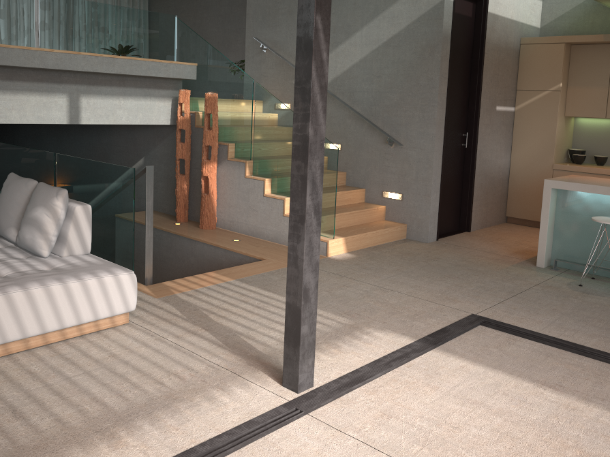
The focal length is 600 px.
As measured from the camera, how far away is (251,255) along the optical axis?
616cm

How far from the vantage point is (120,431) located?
2.89m

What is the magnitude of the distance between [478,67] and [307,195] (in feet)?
16.6

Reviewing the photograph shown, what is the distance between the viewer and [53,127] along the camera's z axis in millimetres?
10095

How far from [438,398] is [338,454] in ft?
2.65

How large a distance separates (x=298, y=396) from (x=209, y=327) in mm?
1120

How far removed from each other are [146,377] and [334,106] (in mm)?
5055

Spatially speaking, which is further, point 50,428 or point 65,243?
point 65,243

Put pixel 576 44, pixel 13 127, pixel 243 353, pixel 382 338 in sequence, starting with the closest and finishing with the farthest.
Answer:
pixel 243 353
pixel 382 338
pixel 576 44
pixel 13 127

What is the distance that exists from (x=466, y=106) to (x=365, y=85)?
131cm

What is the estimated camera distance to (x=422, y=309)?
186 inches

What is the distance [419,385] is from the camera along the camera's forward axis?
3.50 m

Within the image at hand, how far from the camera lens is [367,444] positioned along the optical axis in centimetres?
289

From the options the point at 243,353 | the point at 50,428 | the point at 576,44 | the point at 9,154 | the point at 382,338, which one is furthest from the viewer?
the point at 576,44

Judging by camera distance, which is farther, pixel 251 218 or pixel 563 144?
pixel 563 144

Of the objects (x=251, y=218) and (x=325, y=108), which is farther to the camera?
(x=251, y=218)

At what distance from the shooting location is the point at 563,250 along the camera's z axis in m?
6.10

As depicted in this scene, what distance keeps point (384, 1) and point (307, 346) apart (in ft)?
16.6

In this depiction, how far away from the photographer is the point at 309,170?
3.07 meters

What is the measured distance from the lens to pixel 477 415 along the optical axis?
10.5ft

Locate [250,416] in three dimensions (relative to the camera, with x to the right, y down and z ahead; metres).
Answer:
(-0.27, 0.92, 3.06)

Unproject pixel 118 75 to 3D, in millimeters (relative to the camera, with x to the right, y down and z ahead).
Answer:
(-2152, -1765, 6898)

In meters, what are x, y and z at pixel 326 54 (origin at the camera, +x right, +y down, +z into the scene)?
(0.11, -0.89, 3.01)
